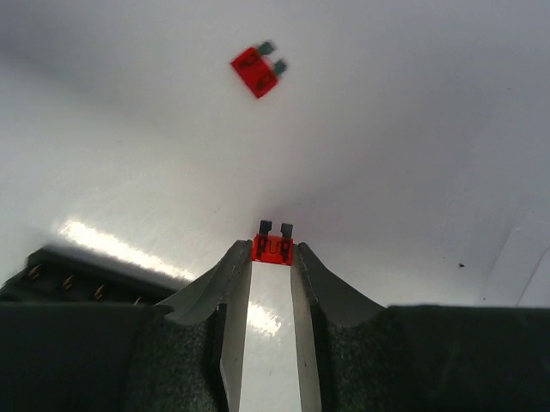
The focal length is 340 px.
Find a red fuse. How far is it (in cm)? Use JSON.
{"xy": [254, 69], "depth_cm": 14.1}
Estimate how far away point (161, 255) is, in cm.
16.6
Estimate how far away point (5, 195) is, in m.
0.159
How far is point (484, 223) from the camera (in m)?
0.159
